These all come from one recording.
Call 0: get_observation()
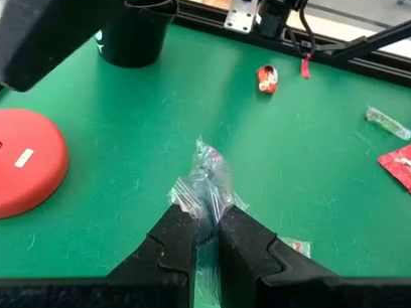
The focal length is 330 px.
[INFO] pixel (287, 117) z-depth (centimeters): 52.2
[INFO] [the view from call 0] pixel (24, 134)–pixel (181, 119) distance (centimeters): 21.2
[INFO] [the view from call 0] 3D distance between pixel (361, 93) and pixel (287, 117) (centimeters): 17.2
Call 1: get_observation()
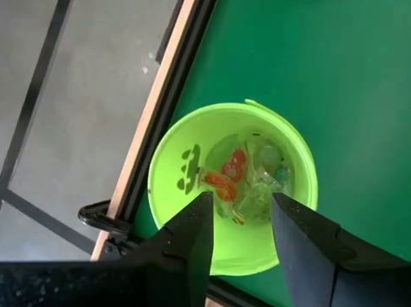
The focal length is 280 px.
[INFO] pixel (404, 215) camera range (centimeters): 29.8
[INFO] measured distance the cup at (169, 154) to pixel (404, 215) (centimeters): 26.9
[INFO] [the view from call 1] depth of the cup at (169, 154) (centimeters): 27.0
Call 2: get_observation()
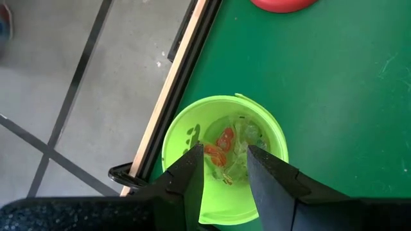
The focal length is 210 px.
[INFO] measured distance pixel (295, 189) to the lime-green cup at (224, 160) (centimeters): 27.1
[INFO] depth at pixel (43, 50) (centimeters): 154.5
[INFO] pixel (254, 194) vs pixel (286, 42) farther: pixel (286, 42)
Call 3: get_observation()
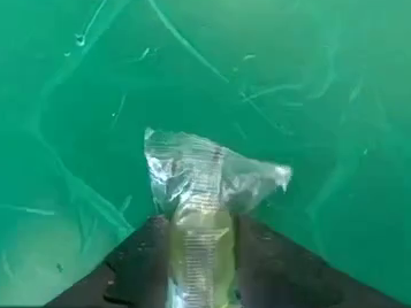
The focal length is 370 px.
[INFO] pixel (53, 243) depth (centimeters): 9.7
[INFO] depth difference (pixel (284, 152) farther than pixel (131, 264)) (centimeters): 3.4
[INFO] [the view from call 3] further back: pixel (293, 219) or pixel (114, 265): pixel (293, 219)
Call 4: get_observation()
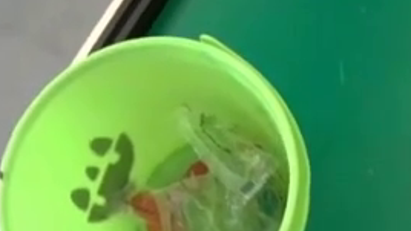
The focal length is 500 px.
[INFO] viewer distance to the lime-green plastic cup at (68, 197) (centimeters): 30.3
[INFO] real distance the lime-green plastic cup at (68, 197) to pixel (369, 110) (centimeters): 20.1
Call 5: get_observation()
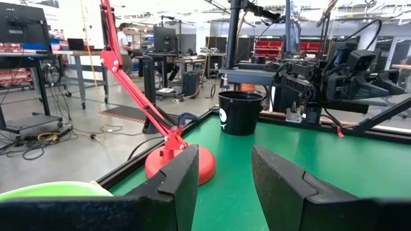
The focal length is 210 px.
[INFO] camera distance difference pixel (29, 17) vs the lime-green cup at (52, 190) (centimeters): 233.3
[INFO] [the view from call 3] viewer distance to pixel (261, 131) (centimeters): 10.2
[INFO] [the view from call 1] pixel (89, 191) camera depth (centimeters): 138.9
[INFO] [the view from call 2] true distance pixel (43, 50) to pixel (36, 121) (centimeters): 53.9
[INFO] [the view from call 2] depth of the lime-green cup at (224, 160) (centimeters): 33.0
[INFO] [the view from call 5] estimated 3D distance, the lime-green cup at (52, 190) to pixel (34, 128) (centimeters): 342.1
